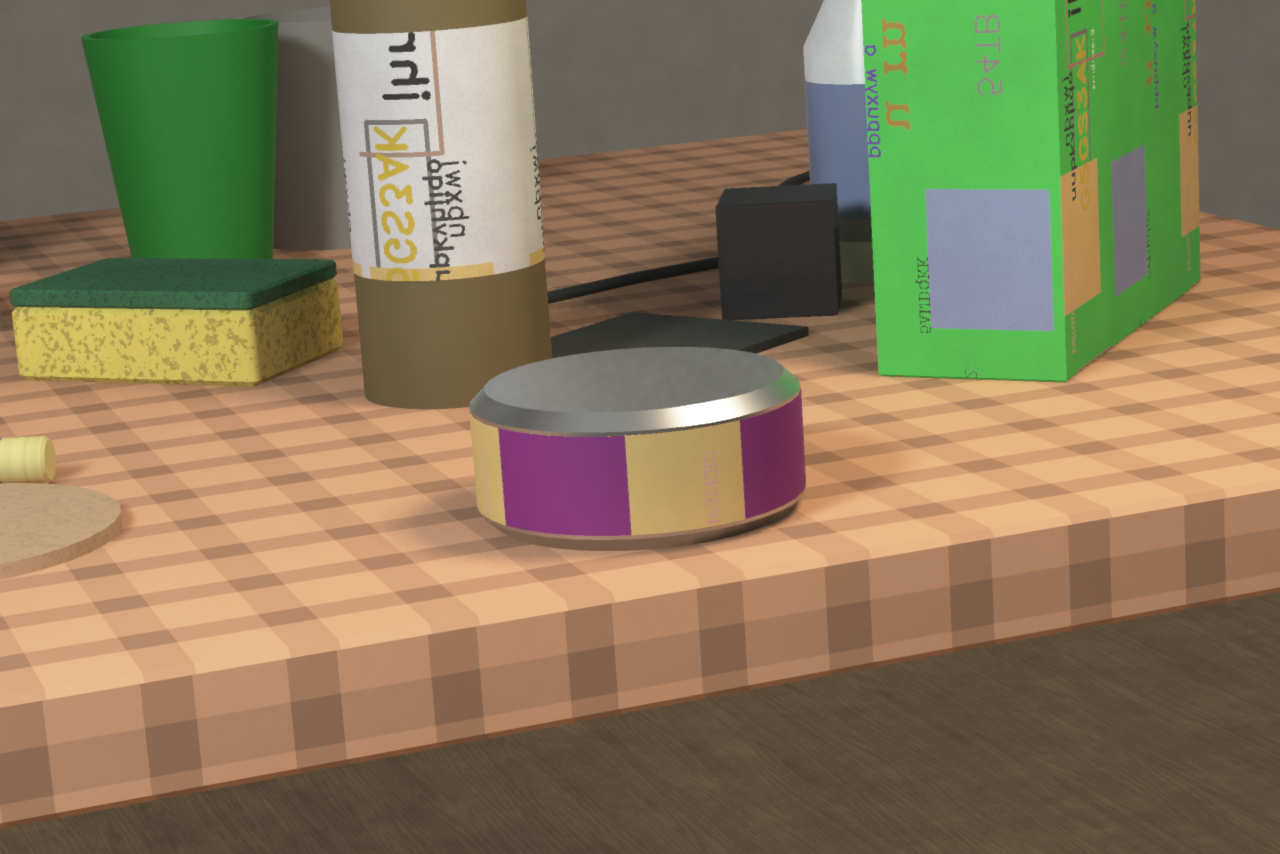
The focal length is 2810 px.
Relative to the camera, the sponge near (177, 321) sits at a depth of 92 cm.
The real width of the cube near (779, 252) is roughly 4 cm.
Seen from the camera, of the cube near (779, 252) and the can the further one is the cube.
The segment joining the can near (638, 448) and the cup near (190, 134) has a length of 46 cm.
